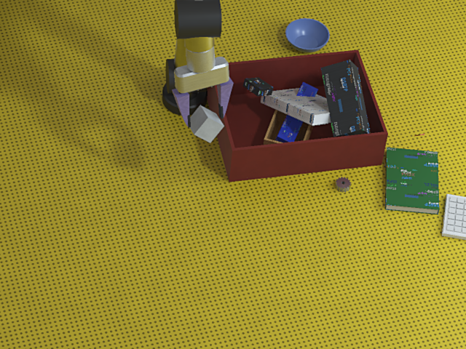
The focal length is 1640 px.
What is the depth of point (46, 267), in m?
3.906
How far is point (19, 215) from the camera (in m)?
4.002
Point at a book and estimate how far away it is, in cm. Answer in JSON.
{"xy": [411, 180], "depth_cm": 413.8}
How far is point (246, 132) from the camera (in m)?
4.228
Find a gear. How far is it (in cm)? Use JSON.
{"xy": [343, 185], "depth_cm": 411.9}
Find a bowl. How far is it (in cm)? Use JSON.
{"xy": [307, 35], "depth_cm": 447.6}
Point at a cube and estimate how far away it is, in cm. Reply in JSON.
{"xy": [205, 123], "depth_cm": 384.0}
